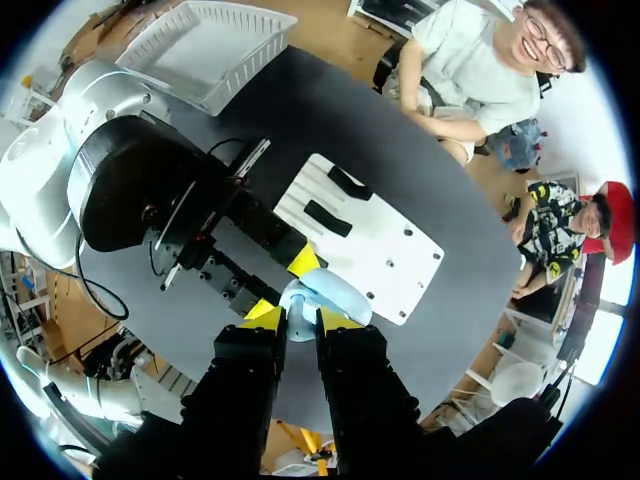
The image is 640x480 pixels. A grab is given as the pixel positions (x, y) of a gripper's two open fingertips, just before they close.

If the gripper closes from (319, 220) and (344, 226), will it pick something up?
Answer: No

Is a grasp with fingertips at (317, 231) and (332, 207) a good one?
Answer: Yes

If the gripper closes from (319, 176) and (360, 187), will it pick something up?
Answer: No

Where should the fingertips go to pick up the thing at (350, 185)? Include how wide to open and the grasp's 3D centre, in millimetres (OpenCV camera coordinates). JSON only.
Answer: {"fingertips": [[339, 197], [353, 175]], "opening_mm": 42, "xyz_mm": [56, -71, 307]}

